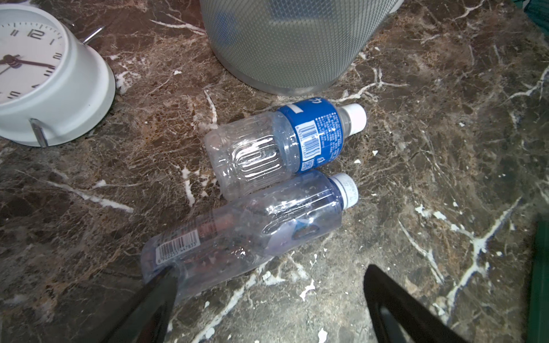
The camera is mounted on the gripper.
(1) If this image were mirrored top-to-bottom, would the blue-labelled bottle seen at (264,148) then be to the right or left of the white clock?
A. left
B. right
Solution: B. right
(2) Turning the photo 90 degrees so its right edge becomes the bottom, would the white clock be below or above the gripper?
A. below
B. above
Solution: B. above
(3) Starting a slow upward pan at the bottom of the picture, which would a viewer see before the other: the blue-labelled bottle seen at (264,148) or the white clock?
A. the blue-labelled bottle
B. the white clock
Solution: A. the blue-labelled bottle
